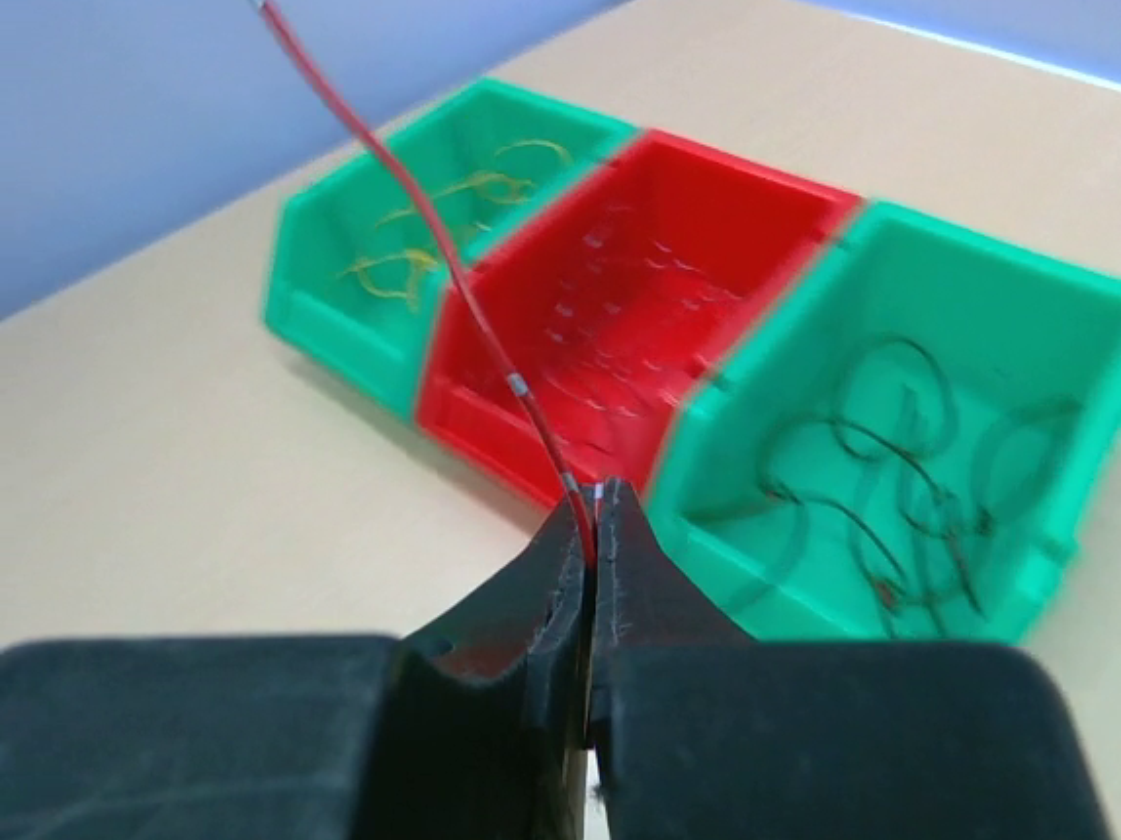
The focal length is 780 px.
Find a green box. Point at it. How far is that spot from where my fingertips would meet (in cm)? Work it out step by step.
Where the fingertips would meet: pixel (601, 502), depth ≈ 14.9 cm
Green box: pixel (940, 391), depth ≈ 34.4 cm
Ahead = object depth - fingertip depth = 34.4 - 14.9 = 19.5 cm
Right of the fingertips ≈ 14.5 cm
Down from the fingertips ≈ -2.4 cm
Total distance = sqrt(ahead^2 + right^2 + down^2) = sqrt(19.5^2 + 14.5^2 + (-2.4)^2) = 24.4 cm
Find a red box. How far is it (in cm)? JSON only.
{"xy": [622, 294], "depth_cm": 40.1}
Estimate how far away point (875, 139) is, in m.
0.50
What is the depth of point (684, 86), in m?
0.57
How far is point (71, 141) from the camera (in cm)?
49.8
